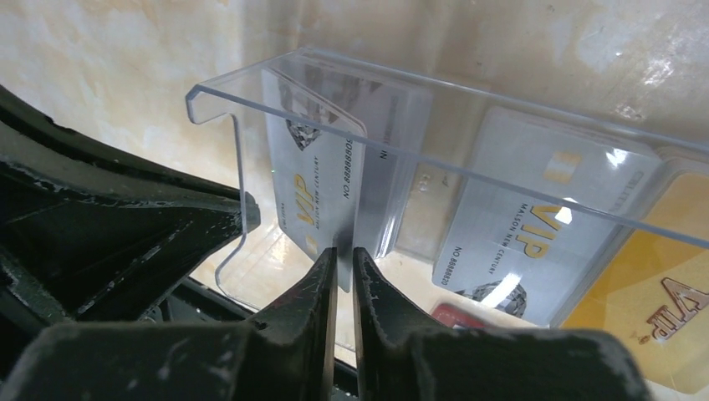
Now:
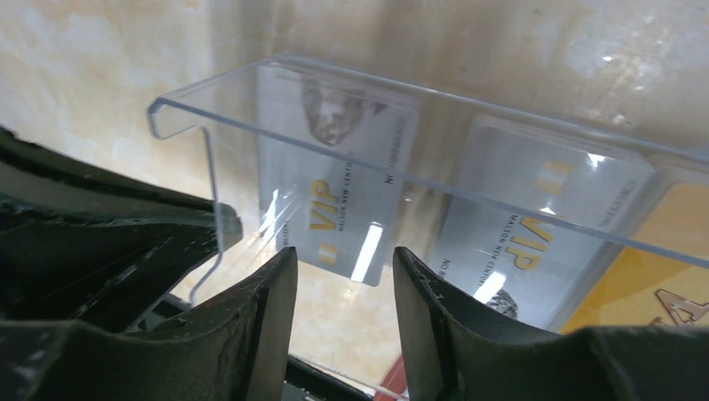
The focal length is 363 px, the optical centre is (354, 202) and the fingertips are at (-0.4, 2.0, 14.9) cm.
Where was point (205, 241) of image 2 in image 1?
[224, 225]
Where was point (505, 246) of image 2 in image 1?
[515, 235]
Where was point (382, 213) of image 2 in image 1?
[397, 201]
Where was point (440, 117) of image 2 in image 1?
[454, 108]
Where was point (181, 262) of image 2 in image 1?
[202, 245]
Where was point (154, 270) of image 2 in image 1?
[176, 251]
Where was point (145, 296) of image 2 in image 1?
[167, 277]
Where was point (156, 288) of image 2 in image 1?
[177, 270]
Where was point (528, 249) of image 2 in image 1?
[538, 237]
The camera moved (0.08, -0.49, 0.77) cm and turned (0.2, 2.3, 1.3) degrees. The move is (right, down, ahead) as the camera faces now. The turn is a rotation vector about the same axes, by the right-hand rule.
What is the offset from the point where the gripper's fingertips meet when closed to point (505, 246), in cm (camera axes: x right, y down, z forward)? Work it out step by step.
Match in image 1: (515, 235)
Lens distortion: small
With the camera's turn undone = (515, 235) rotated by (-0.2, -2.3, -1.3) degrees = (499, 232)
Disparity in y = 232 − 246 = -14 px
Pixels from centre = 232 − 202 = 30 px
Depth = (focal length × move down − pixels from centre × move ahead) / disparity = (363 × (-0.49) − 30 × 0.77) / (-14) = (-177.87 − 23.1) / (-14) = -200.97 / (-14) = 14.4 cm
Right of the camera = (x − centre x) × depth / focal length = (505 − 354) × 14.4 / 363 = 6.0 cm
Down from the camera = (y − centre y) × depth / focal length = (246 − 202) × 14.4 / 363 = 1.7 cm
From the fingertips = (right, down, depth) − fingertips = (6.0, 1.7, 14.4) − (-0.4, 2.0, 14.9) = (6.4, -0.3, -0.5) cm
Is that point where the fingertips would close? no
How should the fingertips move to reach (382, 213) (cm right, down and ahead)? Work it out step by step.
Match in image 1: (397, 201)
Lens distortion: small
With the camera's turn undone = (397, 201) rotated by (-0.2, -2.3, -1.3) degrees = (382, 201)
Disparity in y = 201 − 213 = -12 px
Pixels from centre = 201 − 202 = -1 px
Depth = (focal length × move down − pixels from centre × move ahead) / disparity = (363 × (-0.49) − (-1) × 0.77) / (-12) = (-177.87 − (-0.77)) / (-12) = -177.1 / (-12) = 14.8 cm
Right of the camera = (x − centre x) × depth / focal length = (382 − 354) × 14.8 / 363 = 1.1 cm
Down from the camera = (y − centre y) × depth / focal length = (213 − 202) × 14.8 / 363 = 0.4 cm
From the fingertips = (right, down, depth) − fingertips = (1.1, 0.4, 14.8) − (-0.4, 2.0, 14.9) = (1.5, -1.6, -0.1) cm
Is that point where the fingertips would close? maybe
